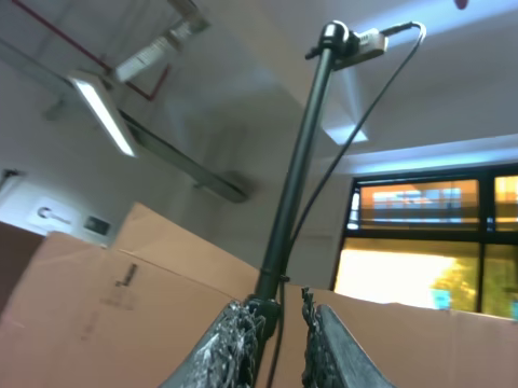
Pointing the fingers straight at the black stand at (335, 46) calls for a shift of 0.058 m to the right and 0.056 m up.
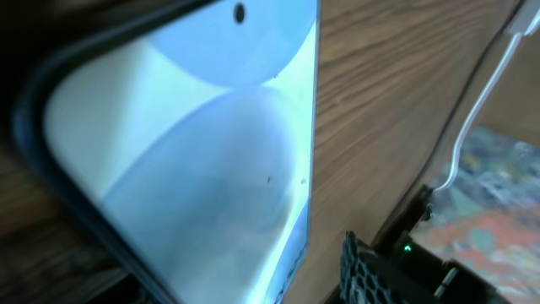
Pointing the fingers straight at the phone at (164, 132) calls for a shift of 0.022 m to the left and 0.050 m up.
